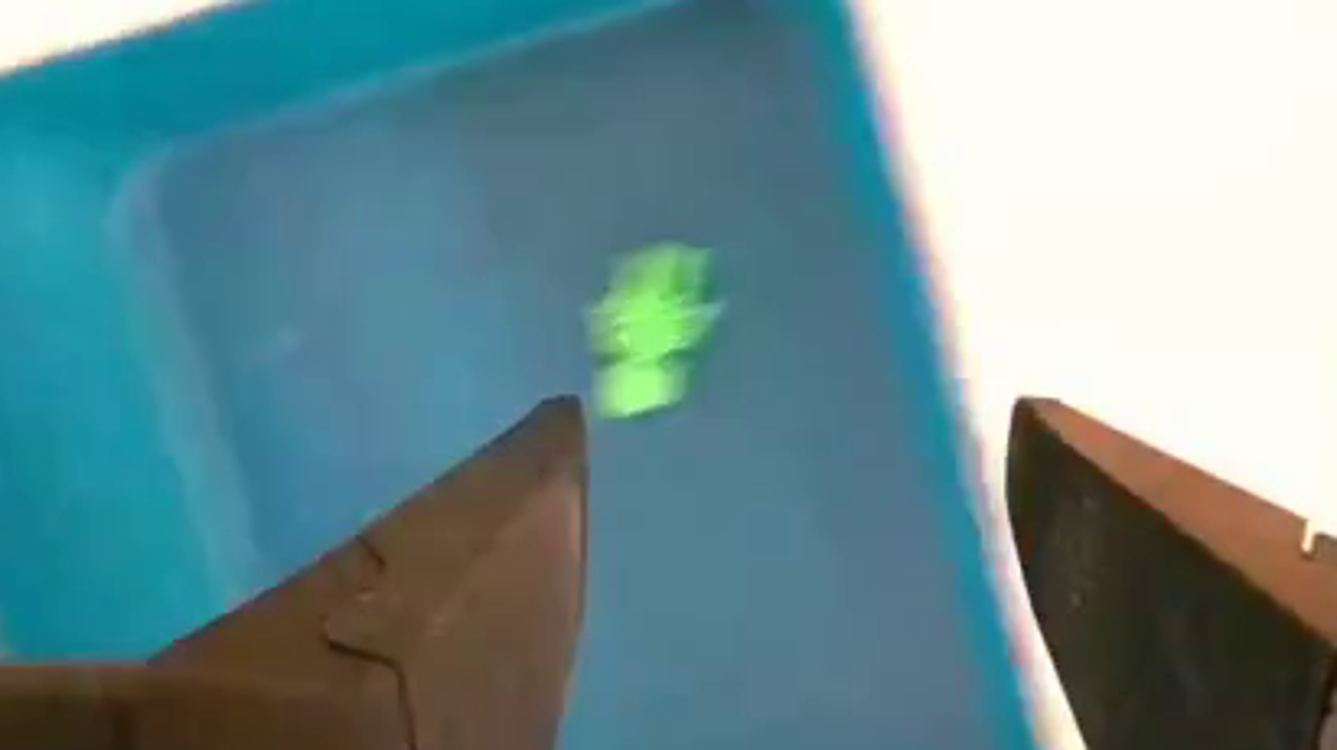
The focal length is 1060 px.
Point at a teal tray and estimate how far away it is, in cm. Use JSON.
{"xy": [304, 357], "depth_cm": 24.7}
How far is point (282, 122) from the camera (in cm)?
24.2
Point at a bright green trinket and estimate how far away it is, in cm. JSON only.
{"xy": [650, 330], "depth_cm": 23.5}
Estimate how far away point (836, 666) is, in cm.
23.8
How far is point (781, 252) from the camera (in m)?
0.230
